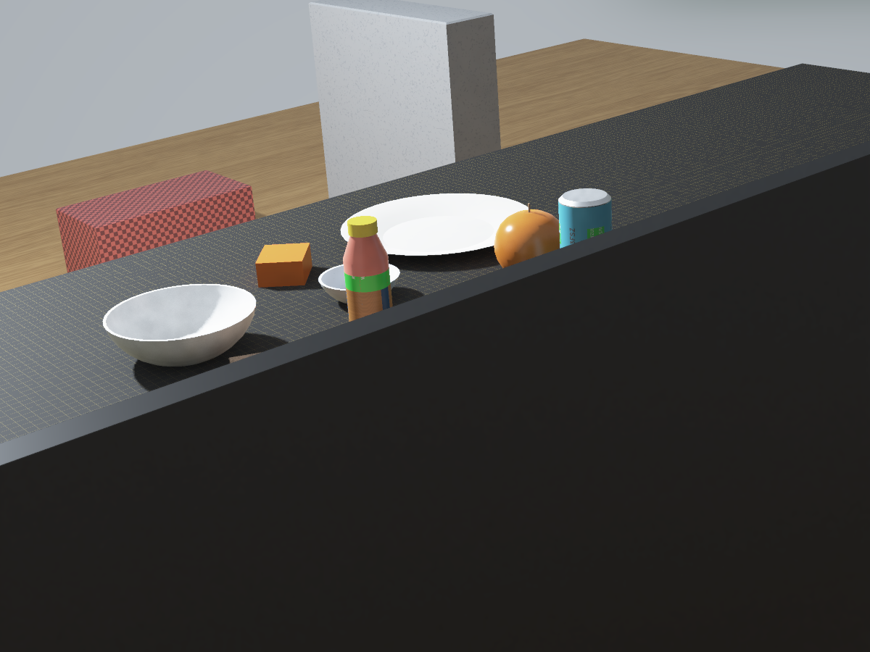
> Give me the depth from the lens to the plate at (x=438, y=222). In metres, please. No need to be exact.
1.7
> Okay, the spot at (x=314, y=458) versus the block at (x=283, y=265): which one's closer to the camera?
spot at (x=314, y=458)
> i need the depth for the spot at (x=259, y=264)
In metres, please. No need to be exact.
1.6
